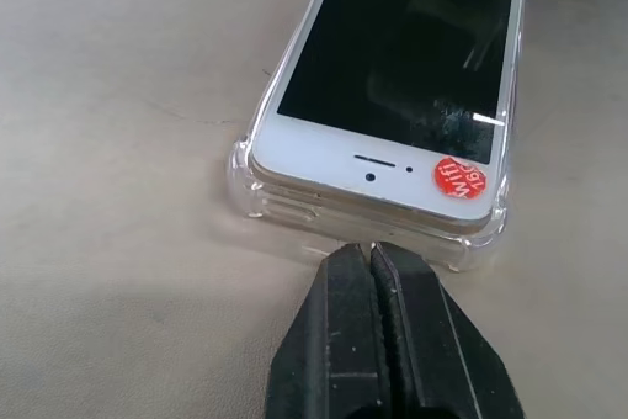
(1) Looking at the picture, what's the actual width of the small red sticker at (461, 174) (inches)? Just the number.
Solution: 0.5
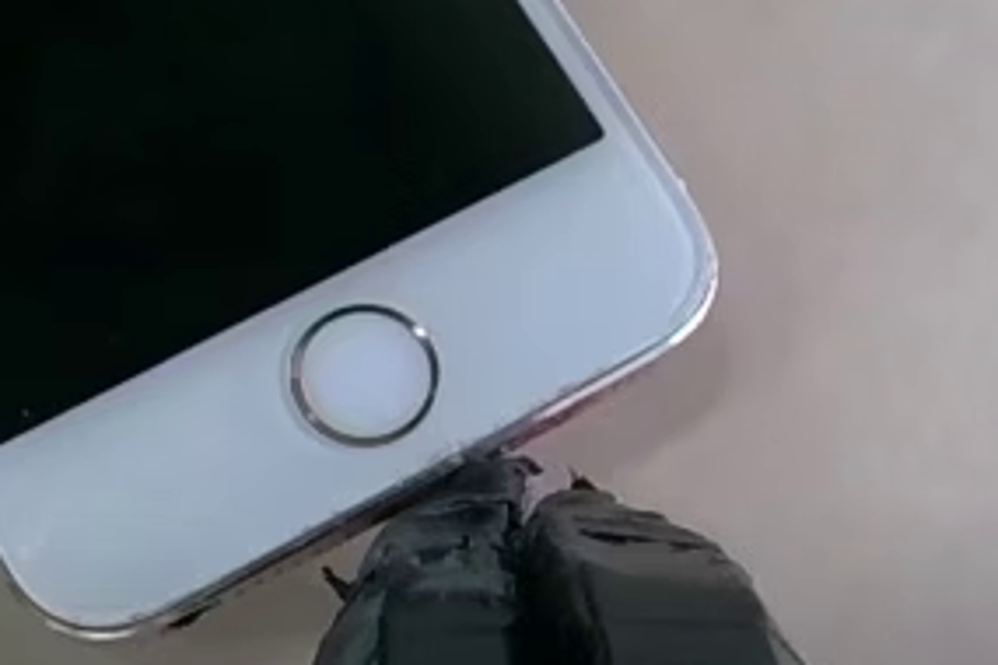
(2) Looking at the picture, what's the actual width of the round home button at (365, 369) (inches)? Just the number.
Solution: 0.4
